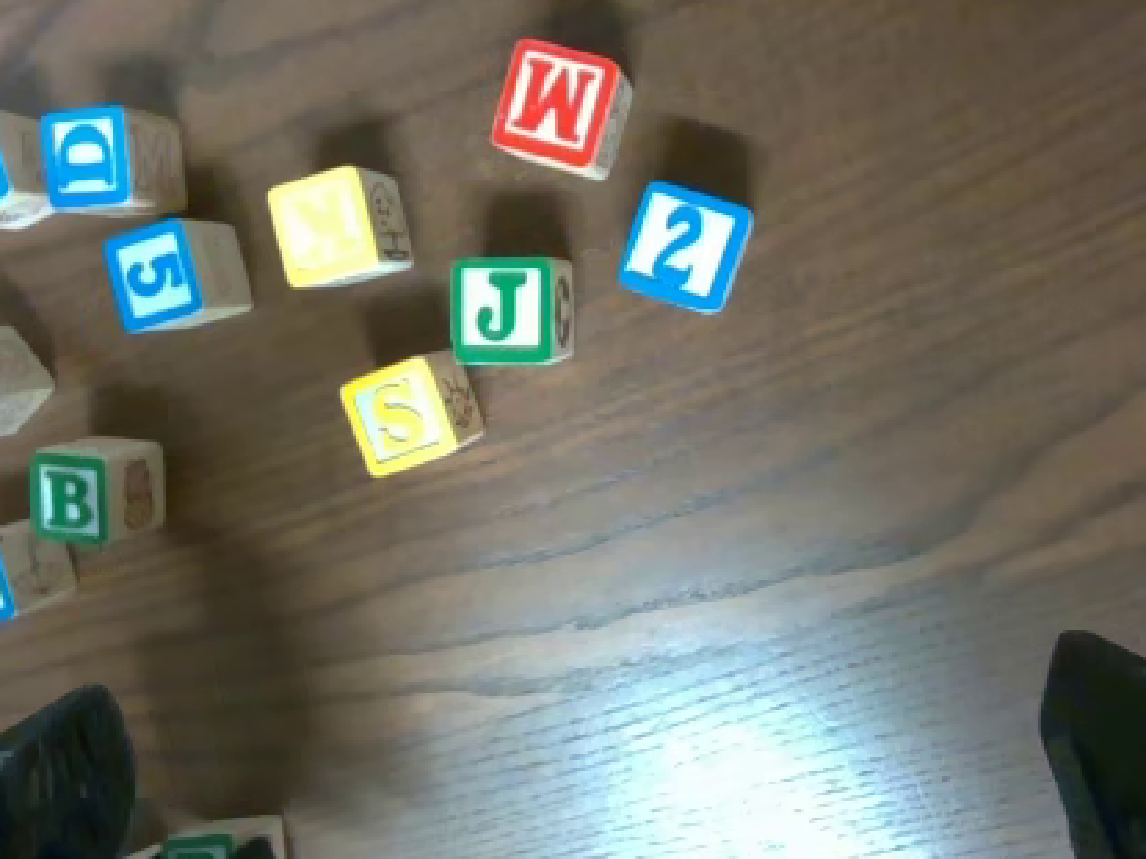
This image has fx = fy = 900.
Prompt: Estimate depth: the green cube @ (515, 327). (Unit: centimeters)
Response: Approximately 25.5cm.

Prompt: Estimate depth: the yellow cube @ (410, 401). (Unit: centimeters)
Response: Approximately 26.5cm.

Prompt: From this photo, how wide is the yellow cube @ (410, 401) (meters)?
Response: Approximately 0.038m.

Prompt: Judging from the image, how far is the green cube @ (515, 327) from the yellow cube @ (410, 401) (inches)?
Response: Approximately 1.5in.

